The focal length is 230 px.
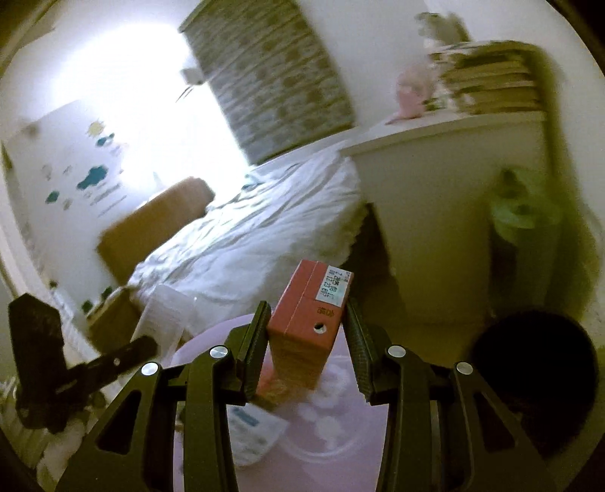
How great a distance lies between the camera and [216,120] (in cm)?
213.2

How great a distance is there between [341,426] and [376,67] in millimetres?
1886

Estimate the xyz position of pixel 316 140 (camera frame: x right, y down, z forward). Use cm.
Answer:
(10.4, -94.4, 182.6)

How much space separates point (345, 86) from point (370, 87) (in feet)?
0.652

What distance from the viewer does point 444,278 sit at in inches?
27.15

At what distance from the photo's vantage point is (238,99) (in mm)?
1861

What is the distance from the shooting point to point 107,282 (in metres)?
1.697

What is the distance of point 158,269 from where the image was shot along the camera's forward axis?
64.86 inches

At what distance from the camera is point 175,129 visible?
226.1 cm

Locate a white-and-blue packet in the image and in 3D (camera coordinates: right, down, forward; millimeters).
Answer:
(253,428), at (-72, 252, 260)

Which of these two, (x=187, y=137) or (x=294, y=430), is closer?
(x=294, y=430)

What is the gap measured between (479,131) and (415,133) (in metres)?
0.172

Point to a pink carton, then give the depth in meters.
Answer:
(308, 314), 0.113 meters

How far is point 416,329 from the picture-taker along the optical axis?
0.850 metres

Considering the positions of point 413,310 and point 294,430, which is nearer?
point 294,430

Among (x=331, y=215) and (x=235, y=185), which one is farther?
(x=235, y=185)

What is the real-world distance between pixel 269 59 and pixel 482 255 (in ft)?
6.826

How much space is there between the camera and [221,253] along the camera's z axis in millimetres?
1268

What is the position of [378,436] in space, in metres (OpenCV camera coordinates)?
(0.082, 0.204, 0.189)
